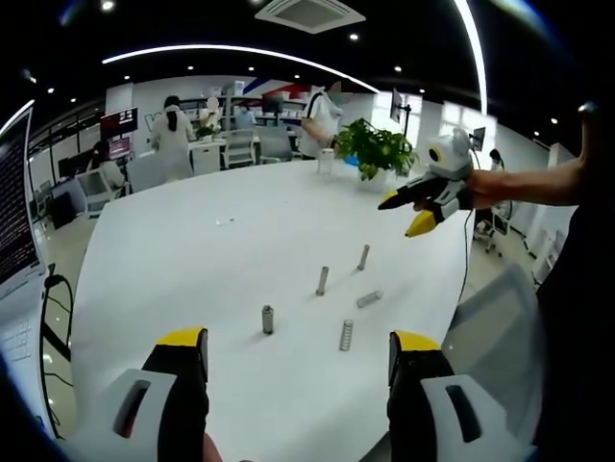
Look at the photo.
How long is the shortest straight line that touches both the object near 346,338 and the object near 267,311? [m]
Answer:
0.097
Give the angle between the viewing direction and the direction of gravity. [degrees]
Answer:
60
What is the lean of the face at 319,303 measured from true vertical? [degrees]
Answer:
90
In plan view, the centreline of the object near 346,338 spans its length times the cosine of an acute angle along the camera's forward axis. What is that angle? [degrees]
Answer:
10
